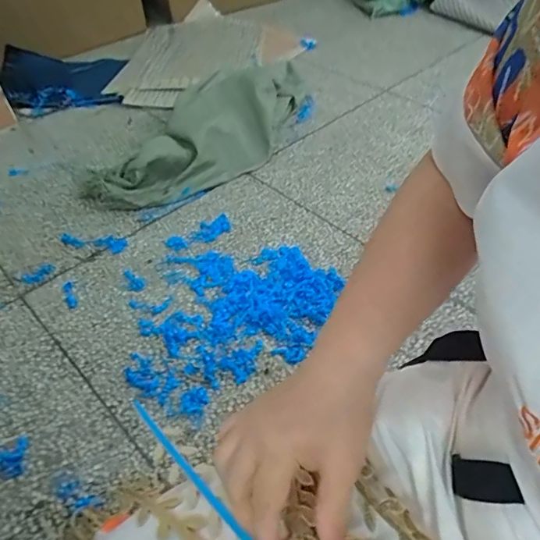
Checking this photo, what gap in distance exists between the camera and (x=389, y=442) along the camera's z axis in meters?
0.33

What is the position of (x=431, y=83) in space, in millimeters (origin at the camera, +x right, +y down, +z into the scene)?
(678, -783, 1945)

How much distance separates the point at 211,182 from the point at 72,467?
0.95m

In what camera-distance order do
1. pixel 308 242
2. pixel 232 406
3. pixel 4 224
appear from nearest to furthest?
pixel 232 406
pixel 308 242
pixel 4 224

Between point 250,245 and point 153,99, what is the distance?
978 mm

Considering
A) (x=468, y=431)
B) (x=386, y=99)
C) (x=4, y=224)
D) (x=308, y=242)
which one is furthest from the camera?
(x=386, y=99)

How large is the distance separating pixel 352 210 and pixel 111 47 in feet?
5.58

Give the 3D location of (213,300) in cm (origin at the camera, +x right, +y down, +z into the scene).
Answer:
(-14.9, 8.1, 122.7)

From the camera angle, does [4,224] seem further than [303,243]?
Yes

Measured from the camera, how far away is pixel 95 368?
111.6 centimetres

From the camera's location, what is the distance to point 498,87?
273mm

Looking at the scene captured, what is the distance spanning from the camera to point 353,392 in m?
0.30

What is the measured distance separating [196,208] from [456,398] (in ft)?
4.05

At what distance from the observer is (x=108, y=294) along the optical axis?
1.26 metres

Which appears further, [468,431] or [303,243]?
[303,243]

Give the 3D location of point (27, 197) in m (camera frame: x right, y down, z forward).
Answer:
(-0.833, -0.248, 1.597)

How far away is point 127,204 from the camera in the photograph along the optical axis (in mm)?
1478

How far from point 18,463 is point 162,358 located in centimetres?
36.0

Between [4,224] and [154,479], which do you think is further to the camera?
[4,224]

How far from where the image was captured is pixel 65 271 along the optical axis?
1338 mm

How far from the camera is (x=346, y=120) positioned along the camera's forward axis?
181.3 cm

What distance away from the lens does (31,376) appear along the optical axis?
111.3 cm

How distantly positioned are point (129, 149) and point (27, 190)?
0.40 meters
